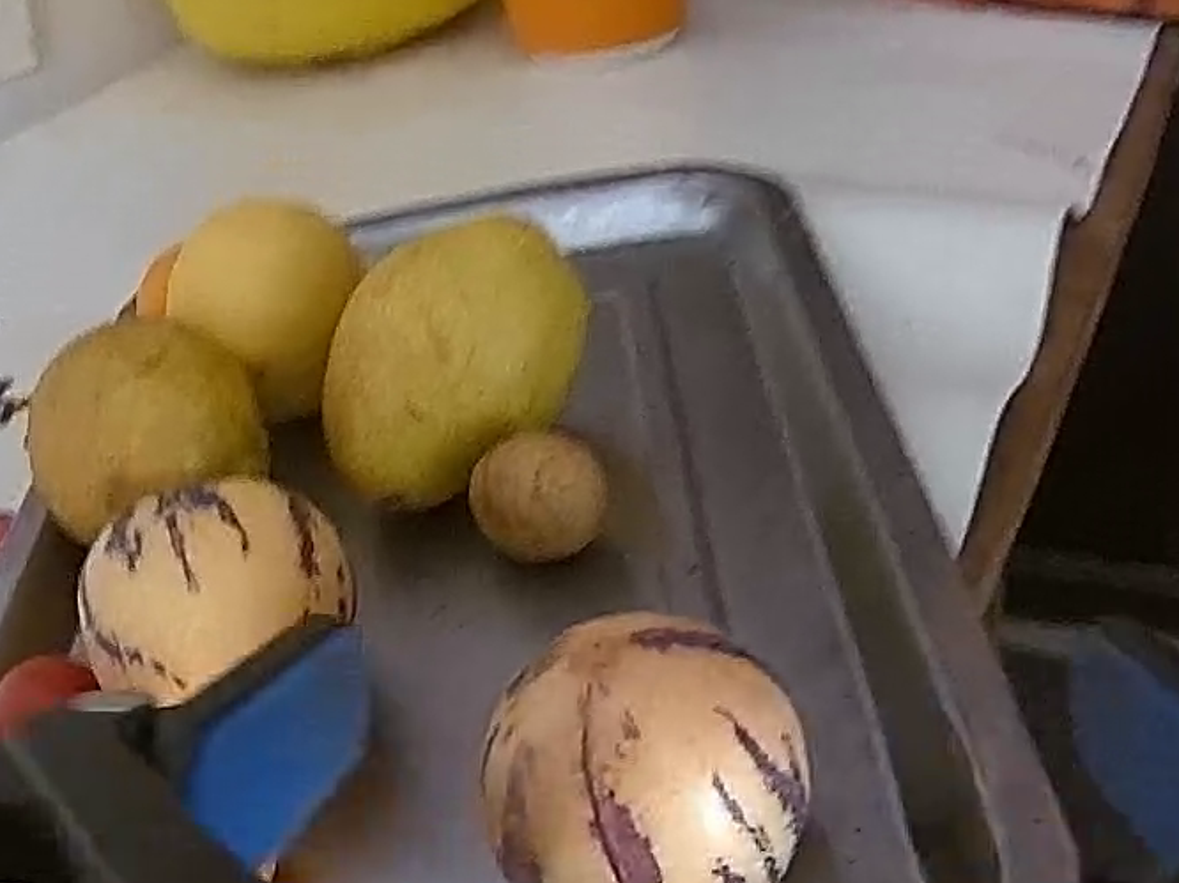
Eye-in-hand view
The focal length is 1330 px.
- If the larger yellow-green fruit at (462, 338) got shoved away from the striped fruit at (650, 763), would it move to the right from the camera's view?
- No.
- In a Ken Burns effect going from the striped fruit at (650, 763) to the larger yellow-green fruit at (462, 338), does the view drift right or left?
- Left.
